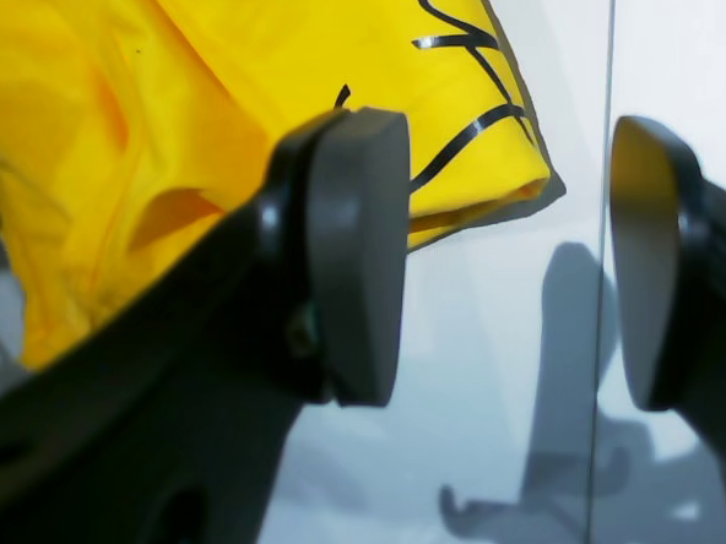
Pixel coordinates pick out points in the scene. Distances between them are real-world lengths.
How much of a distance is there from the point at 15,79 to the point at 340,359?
23.8 cm

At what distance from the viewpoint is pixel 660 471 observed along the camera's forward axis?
20.9 cm

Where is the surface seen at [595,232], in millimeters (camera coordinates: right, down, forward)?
(77, -13, 213)

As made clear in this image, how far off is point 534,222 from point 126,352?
6.80 inches

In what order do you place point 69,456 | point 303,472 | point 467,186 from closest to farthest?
point 69,456 < point 467,186 < point 303,472

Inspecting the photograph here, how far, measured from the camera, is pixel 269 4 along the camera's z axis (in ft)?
0.730

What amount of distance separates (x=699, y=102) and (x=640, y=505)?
0.436ft

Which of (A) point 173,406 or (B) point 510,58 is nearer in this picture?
(A) point 173,406

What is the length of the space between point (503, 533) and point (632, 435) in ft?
0.199

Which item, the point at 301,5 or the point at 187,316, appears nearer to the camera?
the point at 187,316

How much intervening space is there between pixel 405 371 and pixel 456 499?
0.163 feet

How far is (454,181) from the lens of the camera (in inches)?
7.59

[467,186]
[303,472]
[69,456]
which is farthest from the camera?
[303,472]

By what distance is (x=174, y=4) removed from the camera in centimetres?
23.7

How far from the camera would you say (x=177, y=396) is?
71 mm

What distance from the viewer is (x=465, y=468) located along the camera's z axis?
9.69 inches

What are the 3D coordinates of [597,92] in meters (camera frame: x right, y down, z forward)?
(0.077, -0.059, 0.208)

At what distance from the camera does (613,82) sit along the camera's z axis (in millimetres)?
205

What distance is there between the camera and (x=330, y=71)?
21.4cm

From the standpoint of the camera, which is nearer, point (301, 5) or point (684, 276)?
point (684, 276)

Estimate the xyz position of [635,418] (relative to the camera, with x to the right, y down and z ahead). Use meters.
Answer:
(0.090, 0.049, 0.212)

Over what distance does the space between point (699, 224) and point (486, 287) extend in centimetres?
16.1

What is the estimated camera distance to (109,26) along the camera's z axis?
0.245 m
